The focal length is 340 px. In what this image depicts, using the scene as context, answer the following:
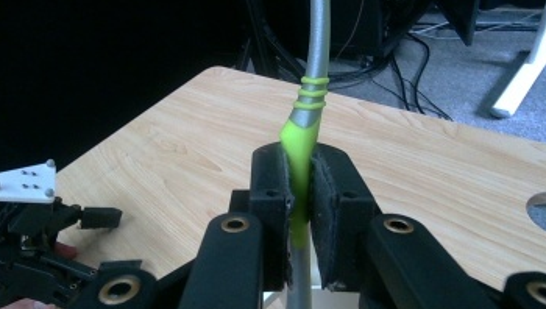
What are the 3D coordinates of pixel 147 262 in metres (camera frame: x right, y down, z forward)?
(-0.129, 0.111, 0.341)

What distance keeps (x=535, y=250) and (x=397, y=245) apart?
0.280 metres

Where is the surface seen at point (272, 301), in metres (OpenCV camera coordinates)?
(-0.001, 0.123, 0.282)

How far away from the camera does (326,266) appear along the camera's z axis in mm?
82

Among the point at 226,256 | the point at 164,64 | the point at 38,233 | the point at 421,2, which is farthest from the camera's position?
the point at 421,2

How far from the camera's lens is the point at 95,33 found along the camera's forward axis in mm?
962

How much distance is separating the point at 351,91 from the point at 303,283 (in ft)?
5.056

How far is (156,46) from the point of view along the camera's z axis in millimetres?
1143

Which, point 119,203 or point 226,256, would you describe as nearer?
point 226,256

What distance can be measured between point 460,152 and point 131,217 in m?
0.373

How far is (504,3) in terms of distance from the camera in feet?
5.886

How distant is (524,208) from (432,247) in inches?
11.86

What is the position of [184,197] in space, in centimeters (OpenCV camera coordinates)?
(-10.5, 5.1, 40.1)

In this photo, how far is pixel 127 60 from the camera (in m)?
1.062

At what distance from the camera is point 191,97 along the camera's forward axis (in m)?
0.577

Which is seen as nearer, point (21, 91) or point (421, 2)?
point (21, 91)

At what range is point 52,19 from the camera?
0.857m

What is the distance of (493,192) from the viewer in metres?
0.316

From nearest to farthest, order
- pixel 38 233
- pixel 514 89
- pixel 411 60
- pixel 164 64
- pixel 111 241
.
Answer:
pixel 38 233 < pixel 111 241 < pixel 164 64 < pixel 514 89 < pixel 411 60

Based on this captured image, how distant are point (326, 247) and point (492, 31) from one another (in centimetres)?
200.8

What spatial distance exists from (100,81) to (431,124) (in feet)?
3.095

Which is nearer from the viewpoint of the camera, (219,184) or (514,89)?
(219,184)

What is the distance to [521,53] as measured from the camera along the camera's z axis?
58.65 inches
